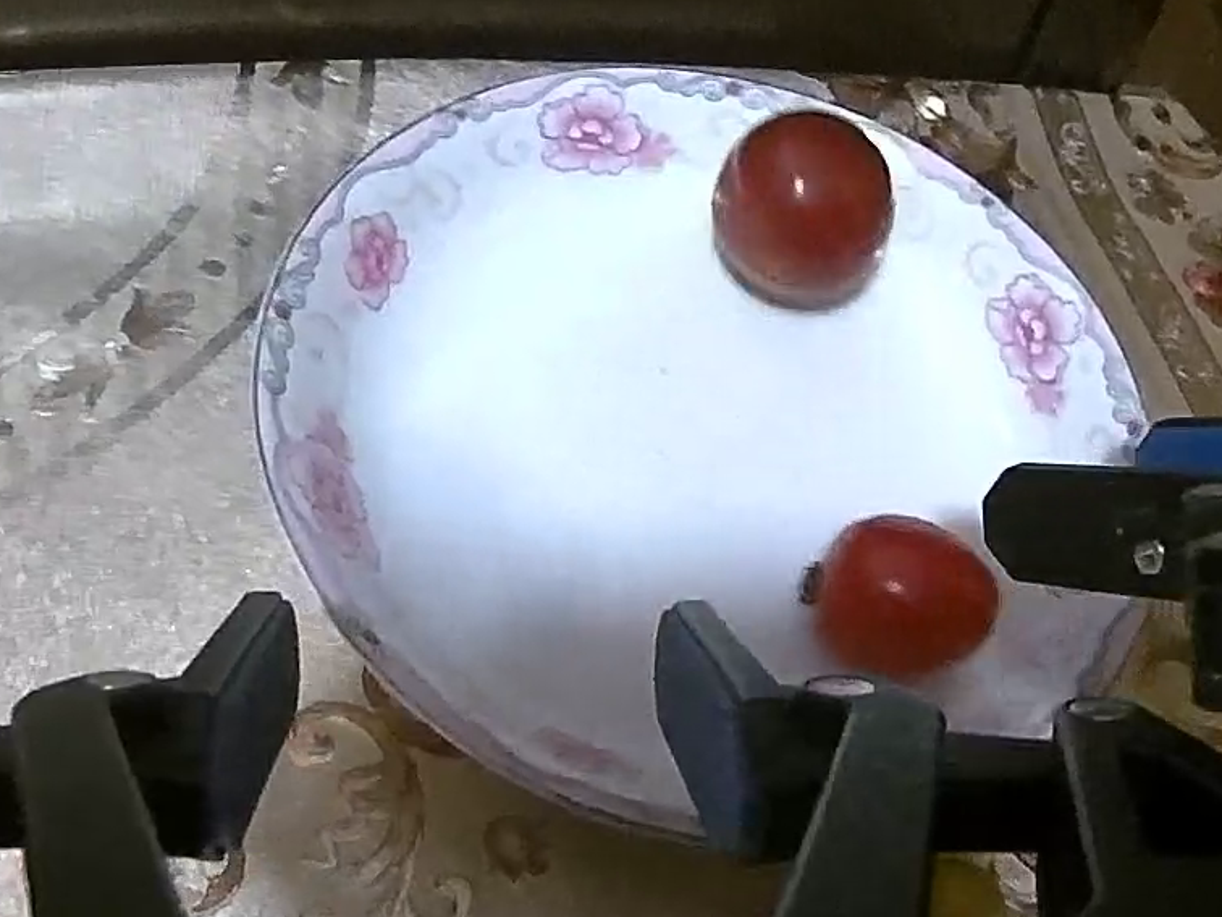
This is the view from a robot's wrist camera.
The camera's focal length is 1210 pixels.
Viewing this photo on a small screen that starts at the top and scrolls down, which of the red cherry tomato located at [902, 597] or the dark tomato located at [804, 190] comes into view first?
the dark tomato

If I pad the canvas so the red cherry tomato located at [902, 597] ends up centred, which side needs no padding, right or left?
left

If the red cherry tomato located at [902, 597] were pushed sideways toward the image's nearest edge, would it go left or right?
right

